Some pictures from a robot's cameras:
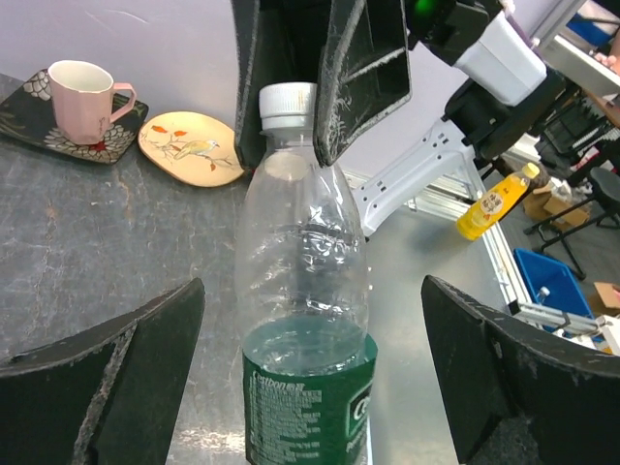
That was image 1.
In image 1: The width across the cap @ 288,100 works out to 1 inch.
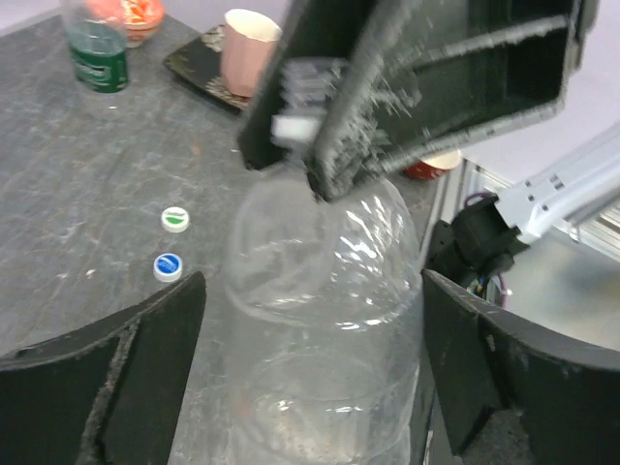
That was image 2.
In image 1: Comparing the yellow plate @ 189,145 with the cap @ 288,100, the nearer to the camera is the cap.
